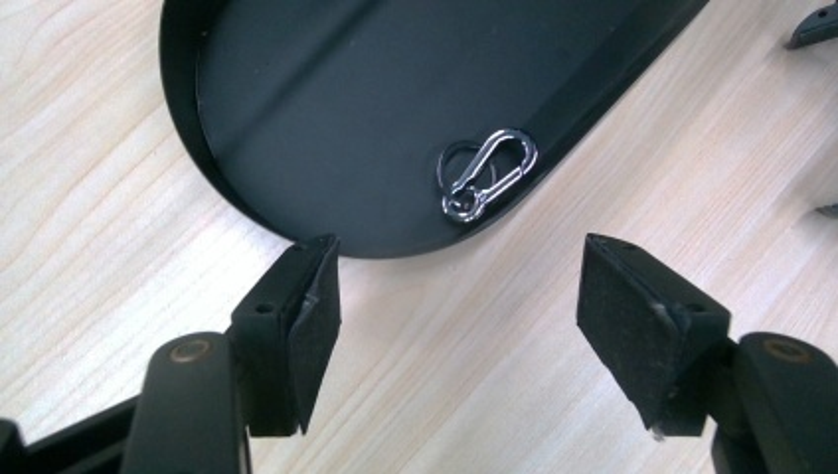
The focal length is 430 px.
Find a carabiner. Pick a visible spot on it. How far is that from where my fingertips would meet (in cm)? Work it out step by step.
Where the fingertips would meet: pixel (455, 265), depth ≈ 11.4 cm
Carabiner: pixel (467, 200), depth ≈ 18.7 cm
Ahead = object depth − fingertip depth = 18.7 − 11.4 = 7.3 cm
Right of the fingertips ≈ 1.1 cm
Down from the fingertips ≈ -2.4 cm
Straight-line distance = √(ahead² + right² + down²) = √(7.3² + 1.1² + (-2.4)²) = 7.8 cm
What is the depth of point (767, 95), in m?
0.213
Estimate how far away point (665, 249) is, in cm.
20.1
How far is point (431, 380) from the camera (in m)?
0.184
